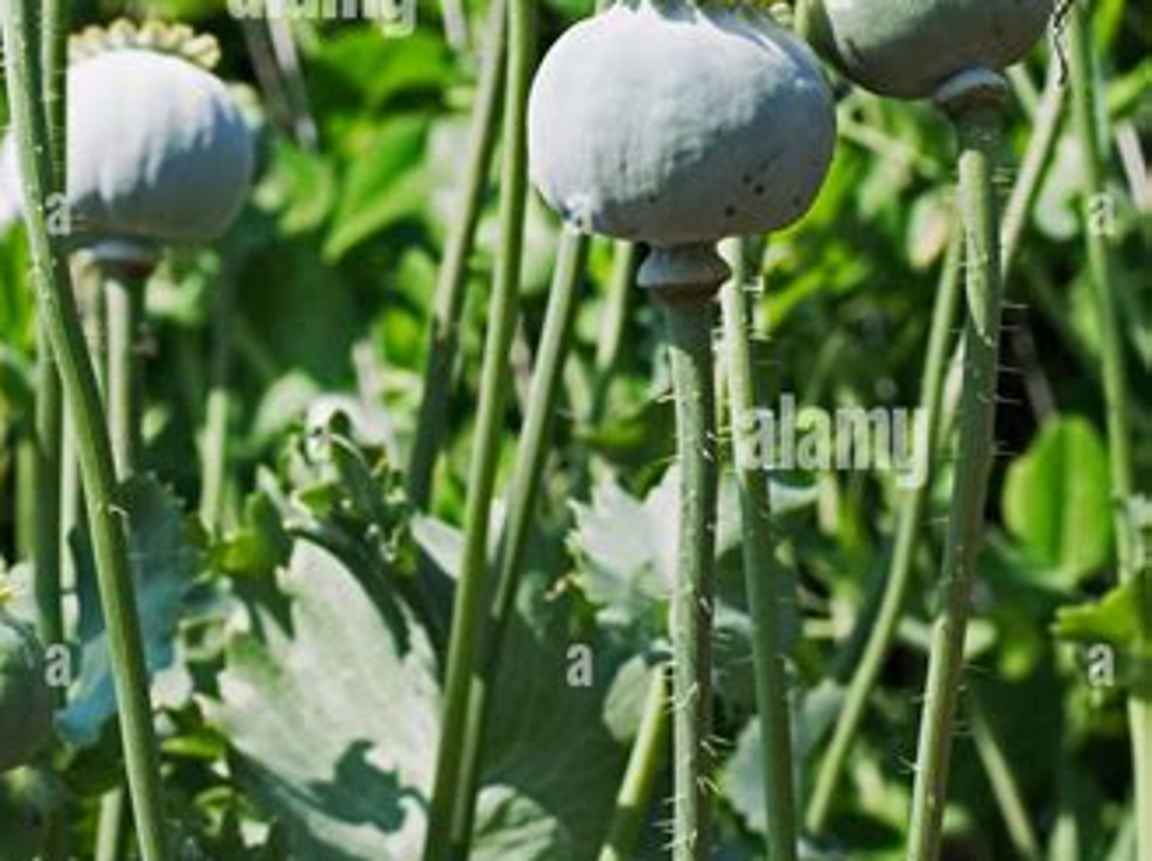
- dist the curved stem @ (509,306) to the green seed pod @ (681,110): 154 mm
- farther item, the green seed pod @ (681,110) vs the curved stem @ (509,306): the curved stem
